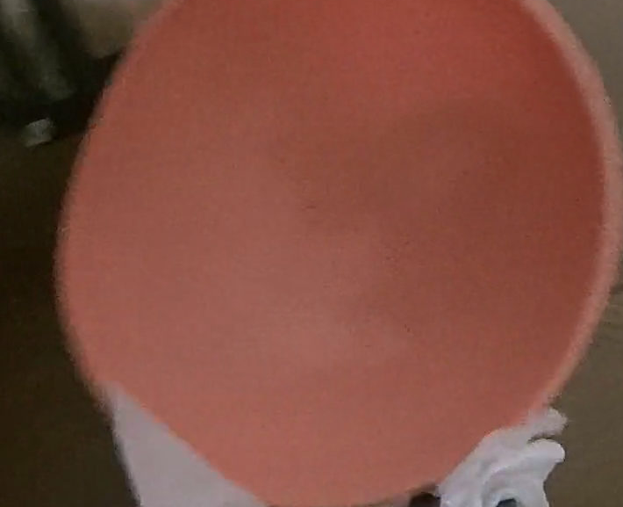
### From where this photo was taken, how far away is the spot at pixel column 104, row 458?
a: 110 millimetres
b: 194 millimetres
b: 194 millimetres

### camera distance: the spot at pixel column 49, row 367 less than the spot at pixel column 448, row 494?
a: Yes
b: No
b: No

### does the spot at pixel column 58, row 248 sit closer to the lens than the spot at pixel column 25, row 490 does
a: No
b: Yes
a: No

### what depth is the spot at pixel column 4, row 362 at
a: 1511 millimetres
b: 770 millimetres
c: 392 millimetres
d: 200 millimetres
d: 200 millimetres

